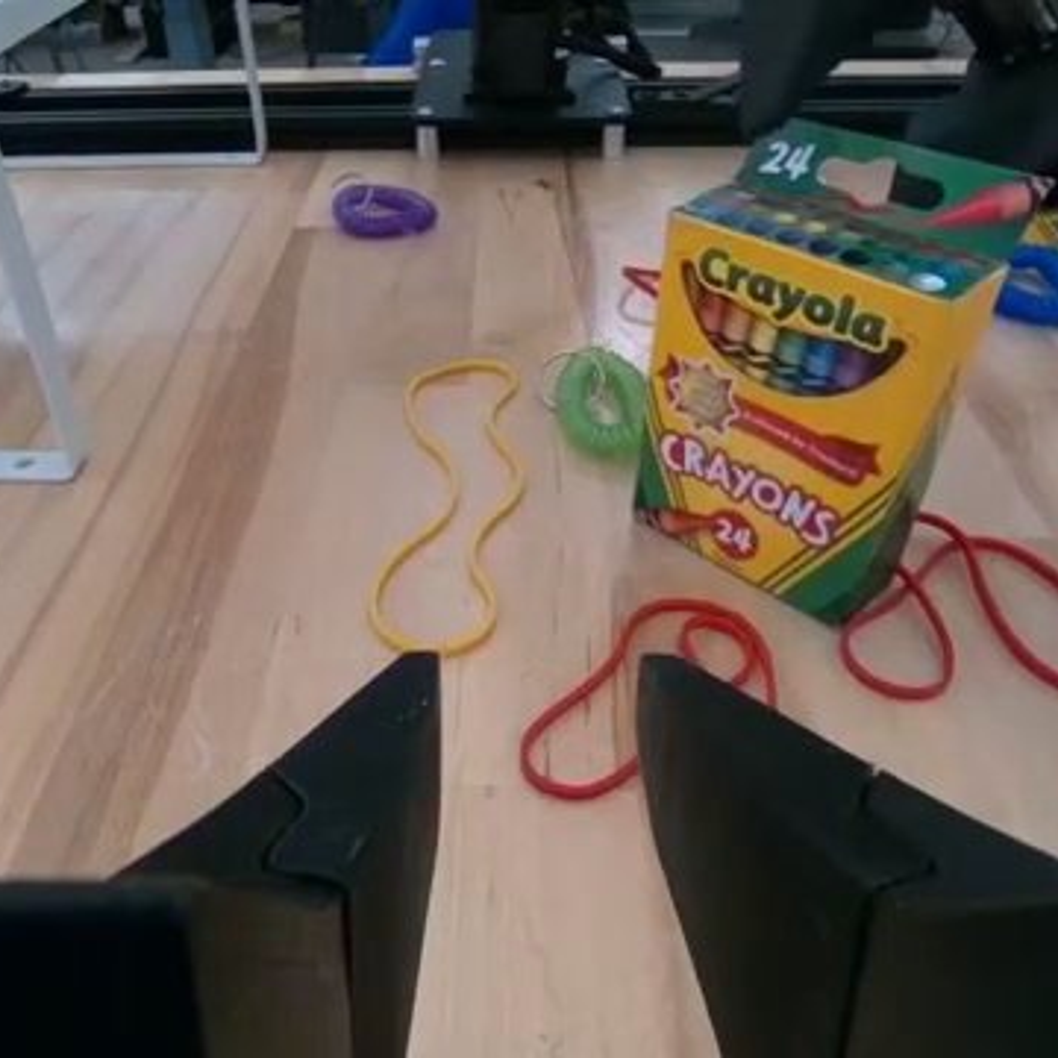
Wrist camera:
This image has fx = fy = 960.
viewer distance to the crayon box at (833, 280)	8.2 inches
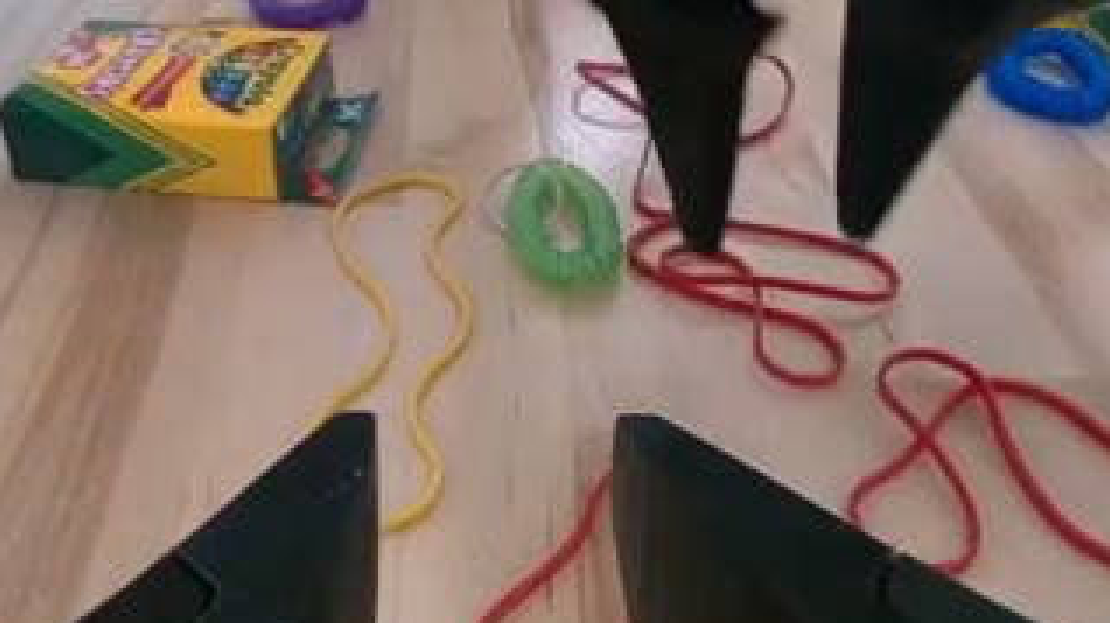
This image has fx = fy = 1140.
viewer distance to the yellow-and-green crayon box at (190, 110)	14.4 inches
